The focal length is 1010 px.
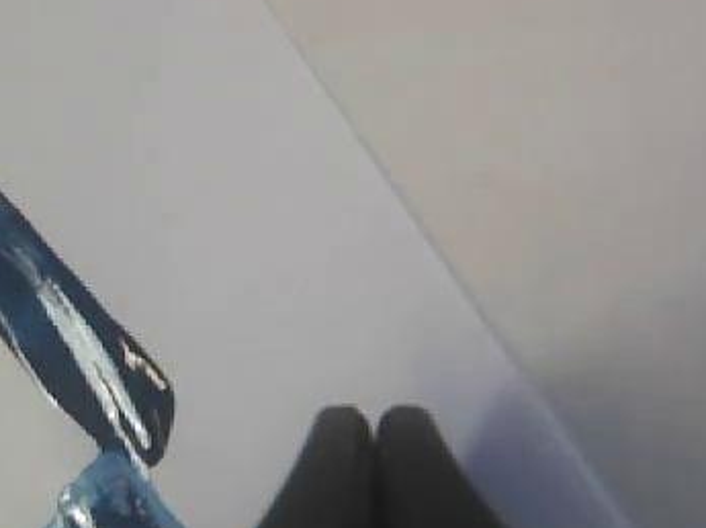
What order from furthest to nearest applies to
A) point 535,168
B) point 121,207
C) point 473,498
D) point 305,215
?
point 121,207 → point 305,215 → point 535,168 → point 473,498

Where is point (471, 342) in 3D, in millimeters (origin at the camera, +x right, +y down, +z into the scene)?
(15, 10, 128)

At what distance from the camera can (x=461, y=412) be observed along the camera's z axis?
0.427ft

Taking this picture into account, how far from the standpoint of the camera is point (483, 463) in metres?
0.129

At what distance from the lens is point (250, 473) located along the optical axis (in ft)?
0.518

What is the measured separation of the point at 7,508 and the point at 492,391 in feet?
0.383

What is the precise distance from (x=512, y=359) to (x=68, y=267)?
93 millimetres

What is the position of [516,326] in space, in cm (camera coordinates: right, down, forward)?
(2.0, 0.8, 12.3)

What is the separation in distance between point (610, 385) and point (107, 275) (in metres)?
0.095

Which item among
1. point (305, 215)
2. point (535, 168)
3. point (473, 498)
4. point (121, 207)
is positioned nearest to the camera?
point (473, 498)

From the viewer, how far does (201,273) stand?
16.1 centimetres

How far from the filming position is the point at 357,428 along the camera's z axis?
0.363ft

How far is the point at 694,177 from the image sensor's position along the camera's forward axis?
10.7cm

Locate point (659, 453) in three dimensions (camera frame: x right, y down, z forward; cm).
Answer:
(3.4, 2.1, 11.3)

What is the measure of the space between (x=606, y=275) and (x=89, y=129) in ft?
0.333

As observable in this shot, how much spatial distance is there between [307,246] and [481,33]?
41mm

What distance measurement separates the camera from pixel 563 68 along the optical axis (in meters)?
0.116

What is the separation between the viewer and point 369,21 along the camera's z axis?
13.5 cm

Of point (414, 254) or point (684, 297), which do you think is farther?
point (414, 254)

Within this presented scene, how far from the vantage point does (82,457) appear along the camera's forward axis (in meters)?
0.184

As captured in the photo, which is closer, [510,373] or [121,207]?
[510,373]

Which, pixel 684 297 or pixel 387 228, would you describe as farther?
pixel 387 228

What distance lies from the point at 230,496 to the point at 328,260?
4.5 cm
